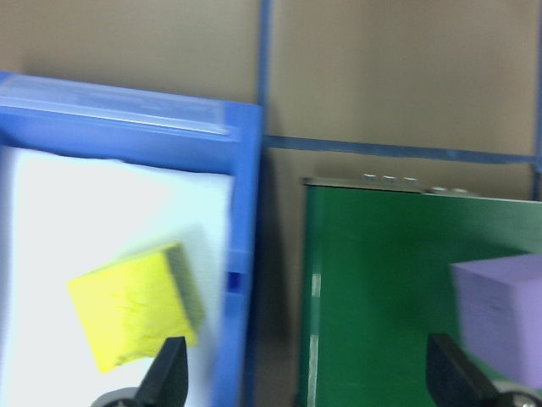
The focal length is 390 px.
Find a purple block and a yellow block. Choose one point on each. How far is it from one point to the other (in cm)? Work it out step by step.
Purple block: pixel (500, 290), depth: about 21.7 cm
Yellow block: pixel (136, 301), depth: about 23.2 cm
Difference across the image: about 20.7 cm
Depth difference = 23.2 - 21.7 = 1.5 cm
Straight-line distance = sqrt(difference across the image^2 + depth difference^2) = sqrt(20.7^2 + 1.5^2) = 20.8 cm
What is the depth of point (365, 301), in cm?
25.8
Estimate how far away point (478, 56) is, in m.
0.333
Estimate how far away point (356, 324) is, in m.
0.257
